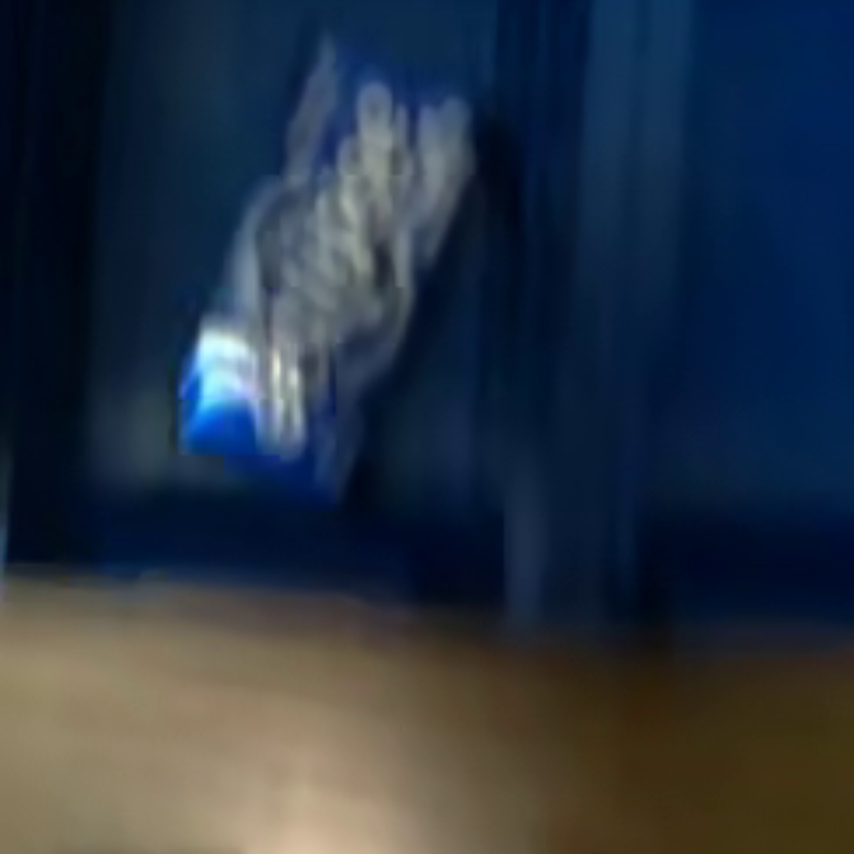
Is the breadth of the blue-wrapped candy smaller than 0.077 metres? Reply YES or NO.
YES
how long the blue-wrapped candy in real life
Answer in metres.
approx. 0.075 metres
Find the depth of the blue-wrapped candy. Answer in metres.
approx. 0.210 metres
